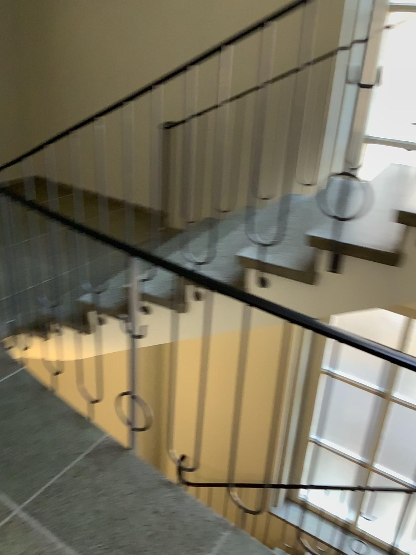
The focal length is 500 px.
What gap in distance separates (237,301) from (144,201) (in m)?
2.72

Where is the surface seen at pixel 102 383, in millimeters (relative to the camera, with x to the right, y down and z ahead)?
(-520, 520, 2449)

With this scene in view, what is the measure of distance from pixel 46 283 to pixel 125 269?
0.68 meters

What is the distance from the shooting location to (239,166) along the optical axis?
4.09 metres

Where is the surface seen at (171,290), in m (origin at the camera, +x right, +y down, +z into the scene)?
(-0.18, 0.06, 2.48)

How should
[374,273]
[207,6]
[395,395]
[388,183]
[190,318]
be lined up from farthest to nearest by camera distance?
1. [395,395]
2. [207,6]
3. [388,183]
4. [190,318]
5. [374,273]

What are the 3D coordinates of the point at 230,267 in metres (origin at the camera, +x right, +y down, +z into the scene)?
(0.11, -0.05, 2.37)

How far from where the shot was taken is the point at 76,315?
2.65 metres

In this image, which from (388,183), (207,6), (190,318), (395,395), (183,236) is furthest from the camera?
(395,395)

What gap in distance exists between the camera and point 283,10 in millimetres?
3515

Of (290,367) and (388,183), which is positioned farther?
(290,367)

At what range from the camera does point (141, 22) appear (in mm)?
4204

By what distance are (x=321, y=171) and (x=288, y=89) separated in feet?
2.16

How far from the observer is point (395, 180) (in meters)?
2.65

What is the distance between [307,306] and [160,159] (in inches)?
113

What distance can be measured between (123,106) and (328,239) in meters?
3.28

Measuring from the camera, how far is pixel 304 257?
210 cm

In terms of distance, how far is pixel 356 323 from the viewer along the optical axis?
6.81 ft

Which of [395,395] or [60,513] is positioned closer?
[60,513]

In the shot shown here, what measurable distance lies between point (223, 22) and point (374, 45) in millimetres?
1215

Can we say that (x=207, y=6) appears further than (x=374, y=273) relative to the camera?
Yes

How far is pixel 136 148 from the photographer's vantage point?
4671mm

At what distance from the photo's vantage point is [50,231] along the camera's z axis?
4112 millimetres
